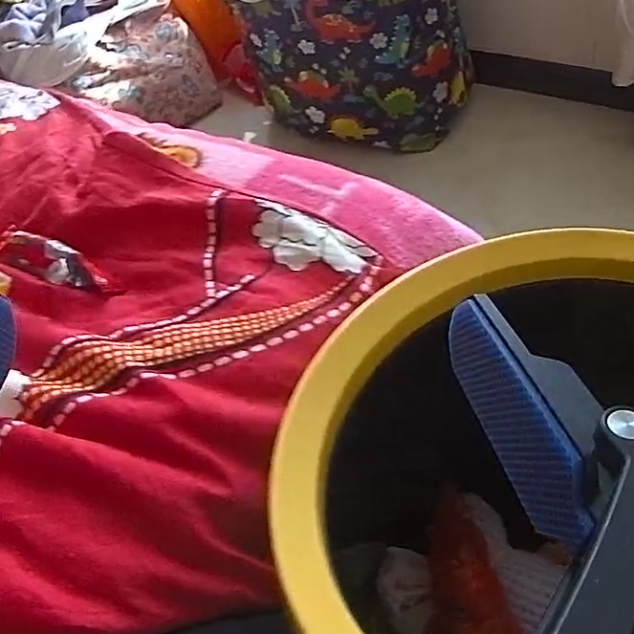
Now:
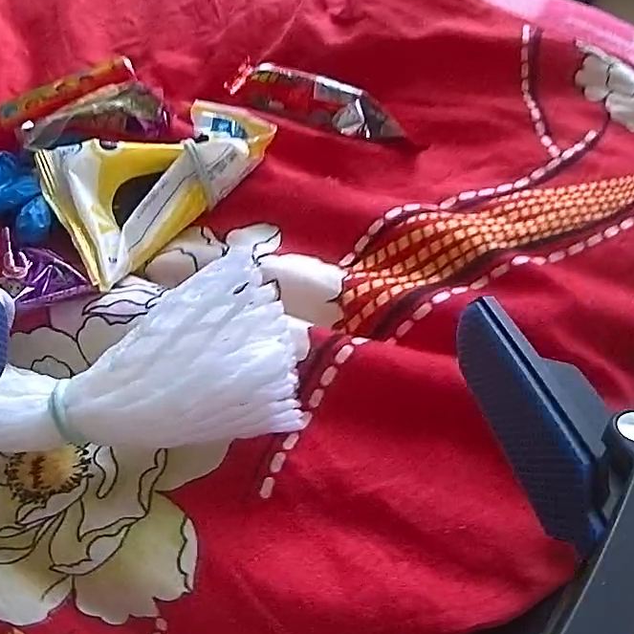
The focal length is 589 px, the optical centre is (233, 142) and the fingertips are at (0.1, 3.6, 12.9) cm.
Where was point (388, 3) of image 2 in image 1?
[114, 179]
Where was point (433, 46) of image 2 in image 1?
[140, 212]
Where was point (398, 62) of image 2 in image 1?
[113, 226]
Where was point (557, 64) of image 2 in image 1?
[239, 220]
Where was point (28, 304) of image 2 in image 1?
out of view
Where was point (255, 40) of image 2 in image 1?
[21, 211]
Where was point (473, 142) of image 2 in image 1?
[160, 287]
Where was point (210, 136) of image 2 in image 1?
out of view
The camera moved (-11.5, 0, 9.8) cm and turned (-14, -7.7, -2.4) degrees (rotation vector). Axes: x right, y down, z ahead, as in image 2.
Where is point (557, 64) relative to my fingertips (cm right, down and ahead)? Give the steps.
Match in image 1: (239, 220)
Lens distortion: too large to triangulate
Depth by eye: about 26.9 cm
Right of the camera: about 16.7 cm
Down from the camera: about -4.0 cm
Offset = (right, down, depth) - fingertips = (16.7, -4.0, 26.9) - (0.1, 3.6, 12.9) = (16.6, -7.6, 14.0) cm
Would closing now pinch that exact spot? no
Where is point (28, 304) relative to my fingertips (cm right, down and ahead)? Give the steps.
Match in image 1: out of view, so can't triangulate
Depth by eye: about 20.4 cm
Right of the camera: about -7.7 cm
Down from the camera: about 6.0 cm
Offset = (right, down, depth) - fingertips = (-7.7, 6.0, 20.4) - (0.1, 3.6, 12.9) = (-7.8, 2.4, 7.5) cm
Would closing now pinch that exact spot? no
